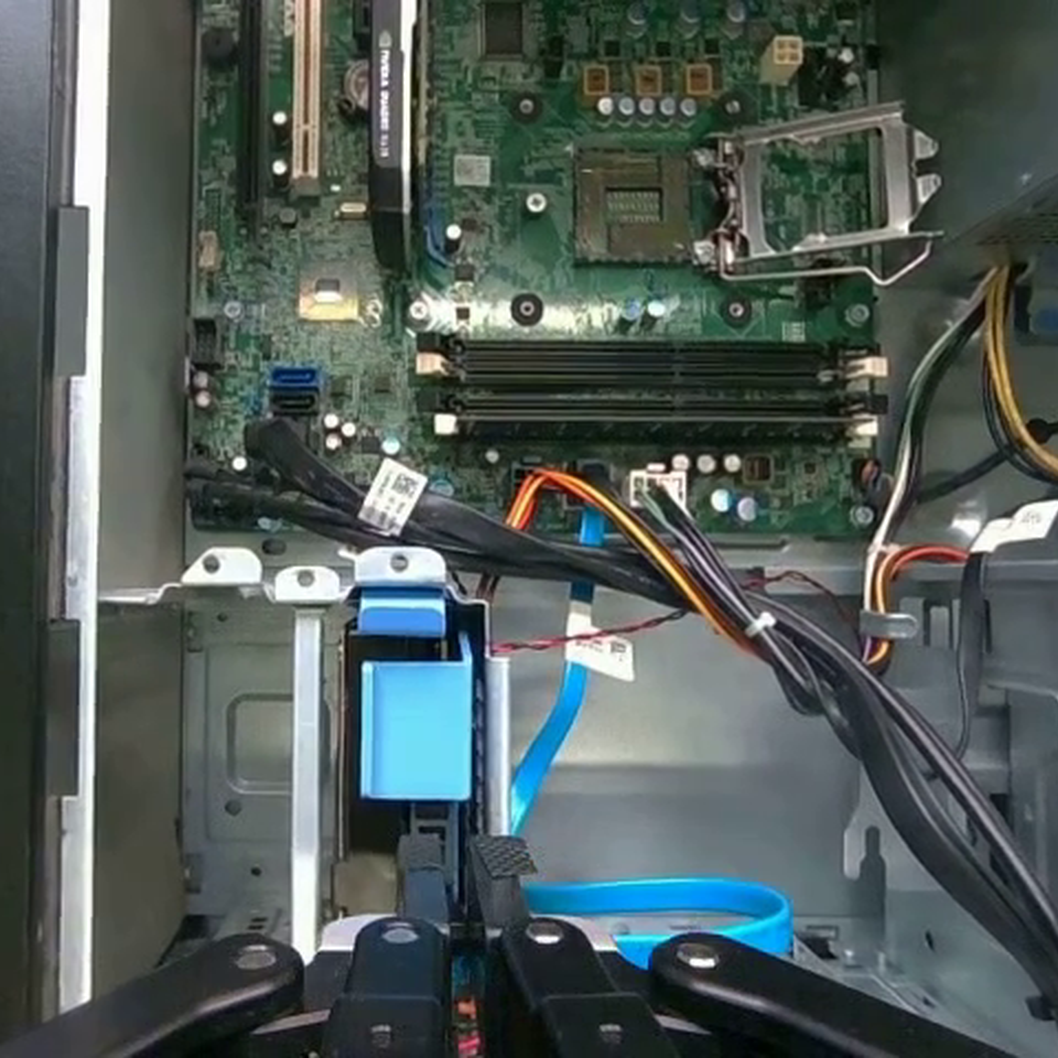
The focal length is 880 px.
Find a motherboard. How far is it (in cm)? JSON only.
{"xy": [466, 199], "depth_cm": 31.5}
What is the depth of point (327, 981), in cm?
10.8
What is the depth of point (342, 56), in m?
0.313
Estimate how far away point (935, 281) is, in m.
0.313
